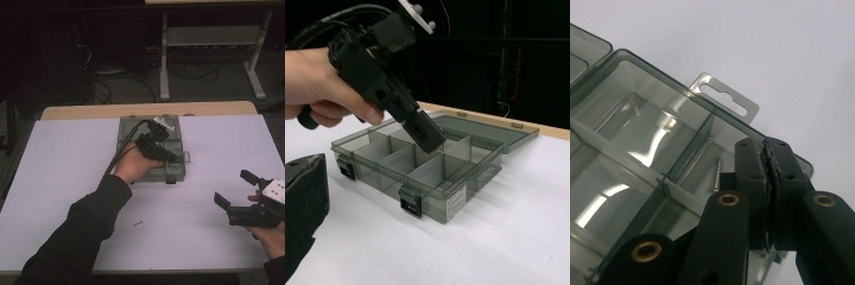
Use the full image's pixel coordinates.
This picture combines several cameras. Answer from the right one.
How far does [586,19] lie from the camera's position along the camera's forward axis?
0.672 feet

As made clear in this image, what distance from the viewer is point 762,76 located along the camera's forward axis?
8.11 inches

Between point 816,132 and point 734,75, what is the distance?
7.8 centimetres

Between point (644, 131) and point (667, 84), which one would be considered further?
point (644, 131)

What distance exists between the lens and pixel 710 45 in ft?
0.690

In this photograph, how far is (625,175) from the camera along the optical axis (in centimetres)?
16.6

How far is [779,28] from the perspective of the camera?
0.745ft

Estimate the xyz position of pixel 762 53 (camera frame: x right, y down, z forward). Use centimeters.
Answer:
(4.3, -7.5, 21.4)

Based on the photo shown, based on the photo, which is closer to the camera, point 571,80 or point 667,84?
point 667,84

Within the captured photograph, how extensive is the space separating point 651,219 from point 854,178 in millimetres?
146

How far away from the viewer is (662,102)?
175mm

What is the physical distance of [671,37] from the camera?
208 mm

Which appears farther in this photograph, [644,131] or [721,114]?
[644,131]

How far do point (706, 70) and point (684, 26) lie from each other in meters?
0.046

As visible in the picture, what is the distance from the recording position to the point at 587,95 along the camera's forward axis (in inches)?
5.89

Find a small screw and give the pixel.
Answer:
[718, 177]

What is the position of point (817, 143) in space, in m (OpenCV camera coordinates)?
(0.081, 0.000, 0.190)

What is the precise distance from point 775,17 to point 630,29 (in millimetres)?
128
